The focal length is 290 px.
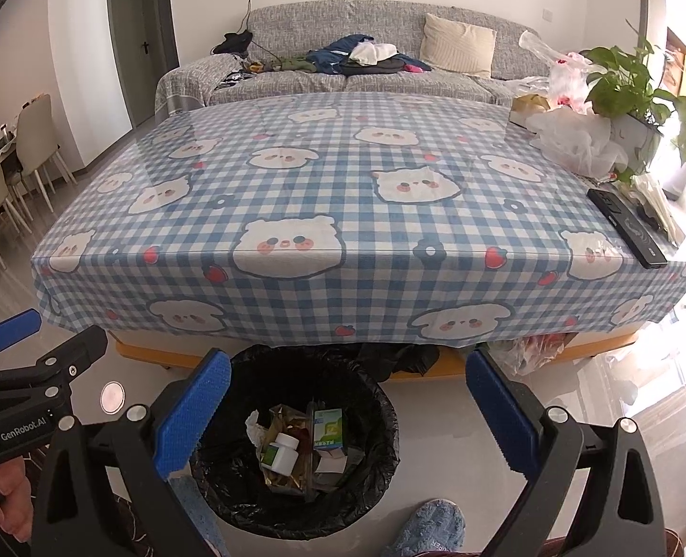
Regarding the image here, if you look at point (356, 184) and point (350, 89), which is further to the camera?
point (350, 89)

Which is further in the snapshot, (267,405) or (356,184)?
(267,405)

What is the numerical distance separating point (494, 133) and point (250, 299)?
1.690ft

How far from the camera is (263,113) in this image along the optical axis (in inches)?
21.42

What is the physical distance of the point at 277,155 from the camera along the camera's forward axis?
0.385 m

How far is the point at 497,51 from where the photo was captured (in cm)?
119.2

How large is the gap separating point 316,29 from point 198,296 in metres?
1.744

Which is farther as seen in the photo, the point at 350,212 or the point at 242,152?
the point at 242,152

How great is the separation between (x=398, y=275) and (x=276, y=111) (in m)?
0.496

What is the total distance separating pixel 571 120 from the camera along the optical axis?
15.71 inches

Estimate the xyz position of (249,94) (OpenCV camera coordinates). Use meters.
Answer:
(-0.411, -0.796, 1.044)

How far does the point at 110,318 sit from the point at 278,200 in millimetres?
338

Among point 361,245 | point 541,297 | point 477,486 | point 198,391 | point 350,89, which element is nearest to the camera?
point 198,391

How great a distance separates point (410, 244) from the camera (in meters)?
0.254

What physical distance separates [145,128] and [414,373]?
11.465ft

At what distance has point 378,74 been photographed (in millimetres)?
1042

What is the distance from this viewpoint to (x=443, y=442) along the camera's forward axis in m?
0.528

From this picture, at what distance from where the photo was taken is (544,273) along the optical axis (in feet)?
0.822

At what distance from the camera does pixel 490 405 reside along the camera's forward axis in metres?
0.084

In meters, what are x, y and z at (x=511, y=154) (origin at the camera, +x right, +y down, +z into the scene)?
(0.279, -0.205, 0.395)

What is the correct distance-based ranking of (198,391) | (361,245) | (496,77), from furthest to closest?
1. (496,77)
2. (361,245)
3. (198,391)

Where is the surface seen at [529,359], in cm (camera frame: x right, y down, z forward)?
(32.4, 14.5, 42.4)

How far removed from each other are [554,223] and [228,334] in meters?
0.425
